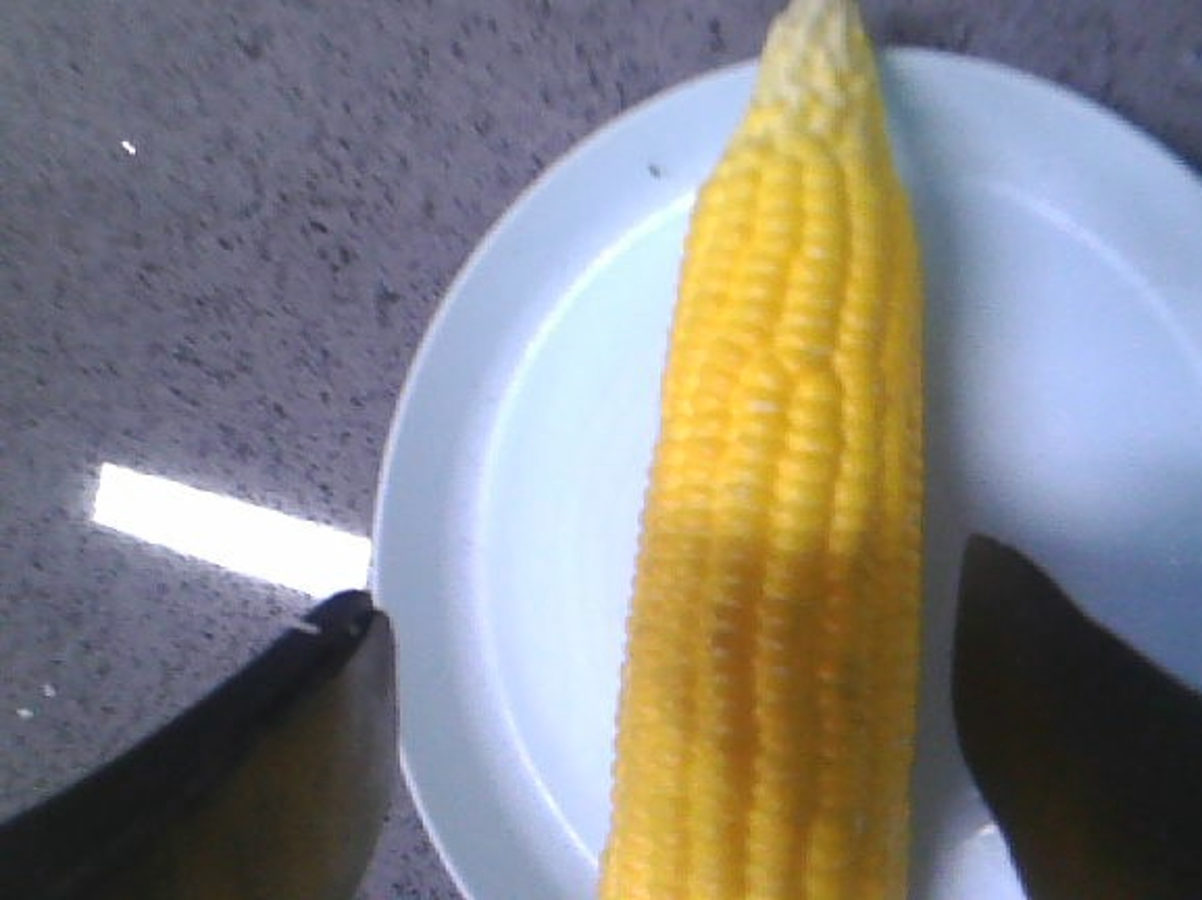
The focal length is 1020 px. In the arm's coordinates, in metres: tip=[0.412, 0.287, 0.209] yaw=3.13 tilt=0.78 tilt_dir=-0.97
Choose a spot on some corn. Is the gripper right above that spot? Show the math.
Corn: at (765, 721)
Where the gripper would land: (825, 652)
Gap right in the picture ≈ -0.009 m
Gap up in the picture ≈ -0.009 m
Picture right, in the arm's axes = (cos(yaw), sin(yaw)) = (cos(3.13), sin(3.13)) = (-1.000, 0.012)
Picture up, in the arm's axes = (-sin(yaw), cos(yaw)) = (-0.012, -1.000)
Move = gap right × picture right + gap up × picture up = -0.009 × (-1.000, 0.012) + (-0.009) × (-0.012, -1.000) = (0.009, 0.009) m
New position = tip + move = (0.412, 0.287) + (0.009, 0.009) = (0.421, 0.296) m
Length of the move = √(0.009² + 0.009²) = 0.013 m
Lined up (within 0.02 m)? 0.013 < 0.02, so yes
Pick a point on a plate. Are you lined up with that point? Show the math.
Plate: at (1132, 380)
Where the gripper would land: (825, 652)
Gap right in the picture ≈ 0.043 m
Gap up in the picture ≈ 0.042 m
Picture right, in the arm's axes = (cos(yaw), sin(yaw)) = (cos(3.13), sin(3.13)) = (-1.000, 0.012)
Picture up, in the arm's axes = (-sin(yaw), cos(yaw)) = (-0.012, -1.000)
Move = gap right × picture right + gap up × picture up = 0.043 × (-1.000, 0.012) + 0.042 × (-0.012, -1.000) = (-0.044, -0.041) m
New position = tip + move = (0.412, 0.287) + (-0.044, -0.041) = (0.368, 0.246) m
Length of the move = √((-0.044)² + (-0.041)²) = 0.060 m
Lined up (within 0.02 m)? 0.060 ≥ 0.02, so no
